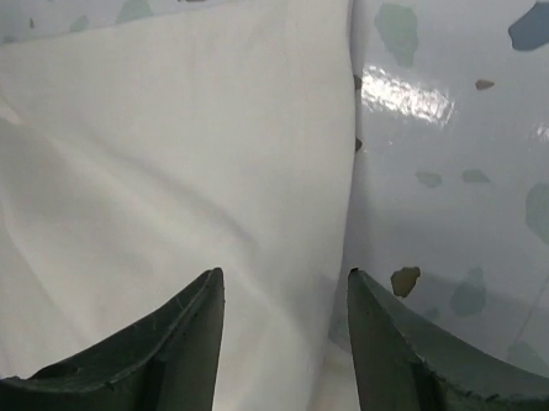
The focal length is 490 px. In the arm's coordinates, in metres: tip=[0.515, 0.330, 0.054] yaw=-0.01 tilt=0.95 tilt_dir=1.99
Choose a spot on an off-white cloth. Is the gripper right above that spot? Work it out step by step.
Off-white cloth: at (90, 168)
Where the gripper would land: (330, 267)
Error right in the image ≈ -0.129 m
Error up in the image ≈ 0.041 m
Image right, in the arm's axes = (cos(yaw), sin(yaw)) = (cos(-0.01), sin(-0.01)) = (1.000, -0.010)
Image up, in the arm's axes = (-sin(yaw), cos(yaw)) = (0.010, 1.000)
Move = error right × image right + error up × image up = -0.129 × (1.000, -0.010) + 0.041 × (0.010, 1.000) = (-0.129, 0.042) m
Goal = tip + move = (0.515, 0.330) + (-0.129, 0.042) = (0.386, 0.372) m
Distance to move = √((-0.129)² + 0.042²) = 0.136 m
Lined up (within 0.02 m)? 0.136 ≥ 0.02, so no
